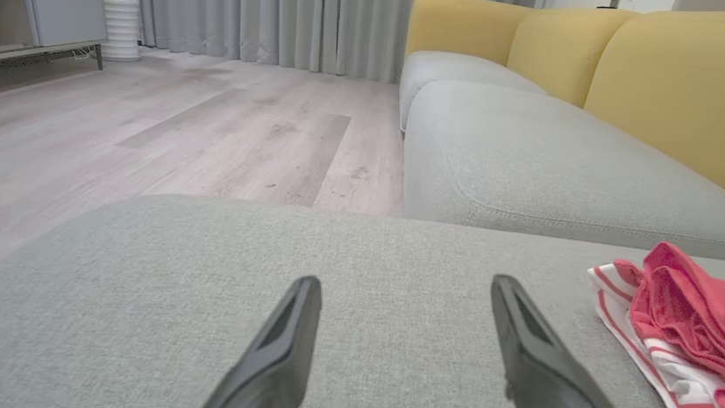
What's the distance from my viewpoint to the surface at (339, 123)? Roughly is fine. Use a full sentence. Answer: The estimated depth of the surface at (339, 123) from the camera is 7 ft.
Please tell me the depth of the surface at (201, 63) as seen from the camera. Roughly is fine. Use a full sentence. Answer: The camera's distance to the surface at (201, 63) comes out to 11 ft.
What's the camera's distance to the surface at (375, 25)? Roughly is fine. Tell me briefly. Answer: The surface at (375, 25) is at a depth of 11 ft.
Say how far the surface at (339, 123) is from the surface at (712, 44). Roughly is fine. Use a full sentence. Answer: Measured point to point, the surface at (339, 123) and the surface at (712, 44) are 5 ft apart.
Say the depth of the surface at (712, 44). Roughly is fine. Use a full sentence. Answer: Relative to the camera, the surface at (712, 44) sits at a depth of 3 ft.
Estimate how far from the lens the surface at (114, 44) is. Roughly is fine. Use a full sentence. Answer: The camera sees the surface at (114, 44) at a depth of 9 ft.
how far away is the surface at (429, 312) from the surface at (375, 25)
Roughly is fine. Use a full sentence. Answer: The actual distance between the surface at (375, 25) and the surface at (429, 312) is close to 11 ft.
